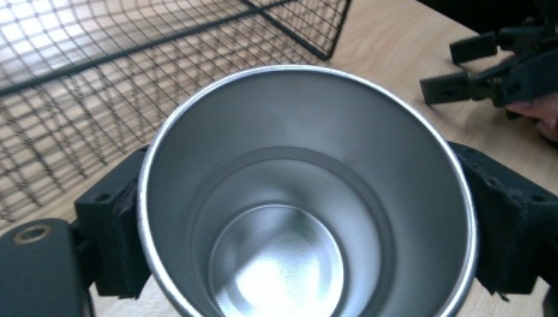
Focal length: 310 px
From the camera, how far is the empty cup @ [281, 273]? Use centimetres. Digits only.

10.9

Estimate the distance between the camera and the point at [164, 205]. Use centimetres. Digits only.

7.3

The point at [400, 120] or the point at [182, 95], farther from camera?

point at [182, 95]

Looking at this photo, would you say the point at [328, 147] is nearer to the camera than the point at [126, 273]? Reply YES or NO.

NO.

Is it more than 20 centimeters from the camera to the point at [531, 242]? Reply YES or NO.

NO.

